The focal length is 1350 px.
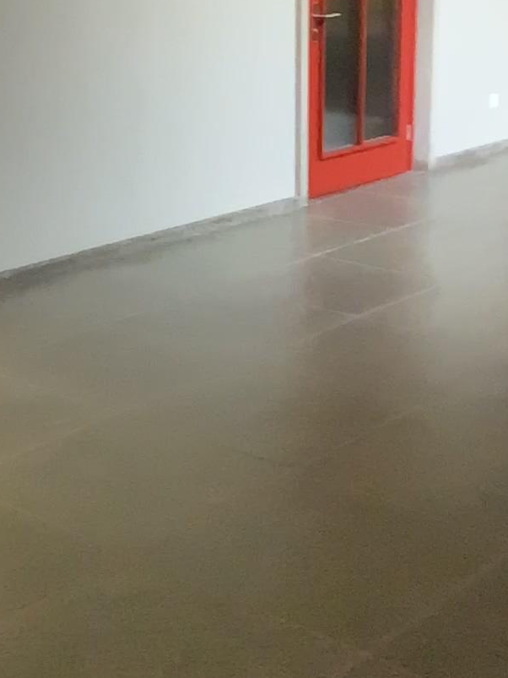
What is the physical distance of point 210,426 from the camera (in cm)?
414

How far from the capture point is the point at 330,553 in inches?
132

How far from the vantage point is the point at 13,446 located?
13.0 ft

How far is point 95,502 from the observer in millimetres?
3604

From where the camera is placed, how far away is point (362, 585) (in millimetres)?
3200
